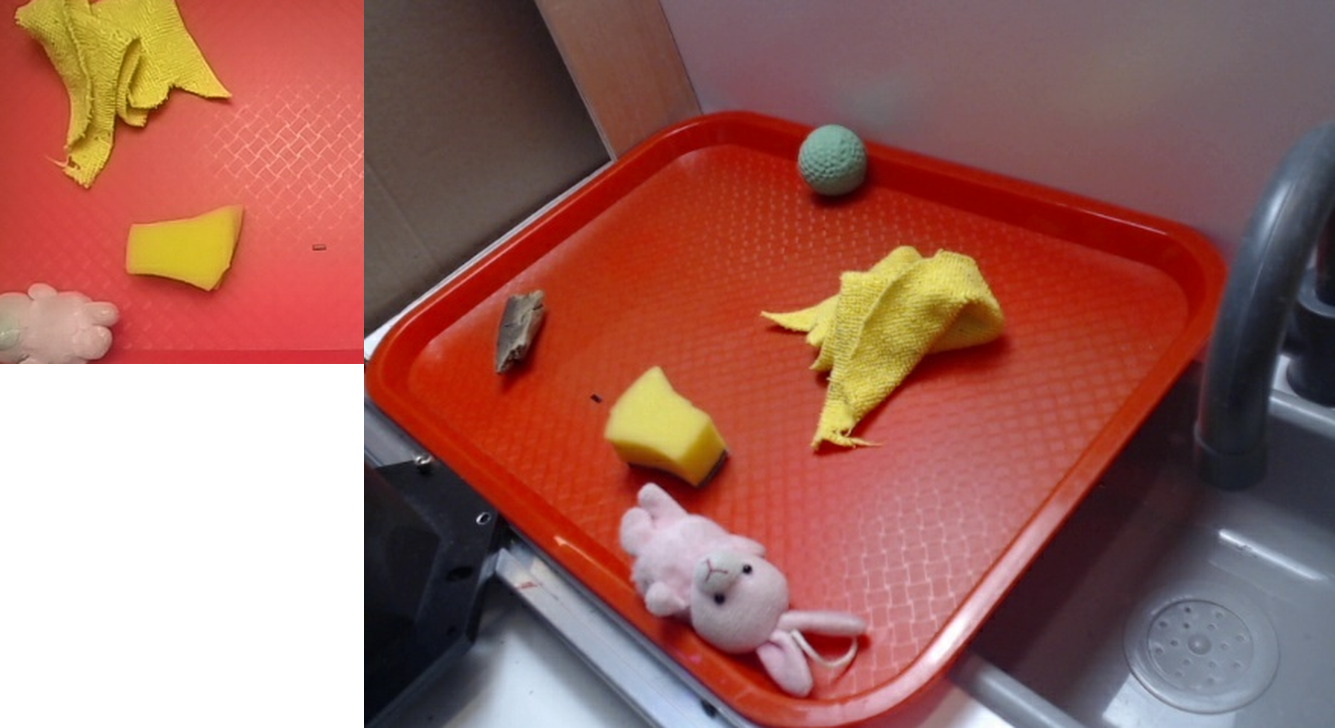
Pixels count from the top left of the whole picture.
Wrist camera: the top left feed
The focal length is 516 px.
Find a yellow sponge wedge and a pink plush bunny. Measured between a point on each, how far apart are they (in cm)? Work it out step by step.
Yellow sponge wedge: pixel (187, 248), depth: about 27.2 cm
Pink plush bunny: pixel (28, 325), depth: about 25.7 cm
Gap in the image plane: about 8.8 cm
Depth gap = 27.2 - 25.7 = 1.5 cm
Total distance = sqrt(gap in the image plane^2 + depth gap^2) = sqrt(8.8^2 + 1.5^2) = 8.9 cm
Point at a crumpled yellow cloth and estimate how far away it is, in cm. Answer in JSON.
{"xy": [115, 64], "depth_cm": 27.2}
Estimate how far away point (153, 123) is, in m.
0.288
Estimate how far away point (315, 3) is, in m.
0.294
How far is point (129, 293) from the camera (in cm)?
28.0
